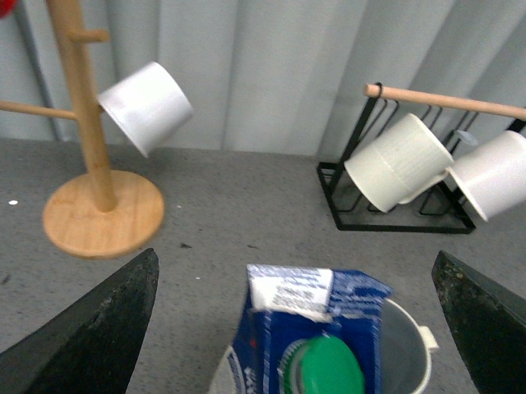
Could you tell me whether the cup seen at (146, 104) would fit into a gap 100 mm wide? yes
What is the depth value of the cup seen at (146, 104)? A rough figure will do. Along the camera's viewing axis, the cup seen at (146, 104) is 298 mm out.
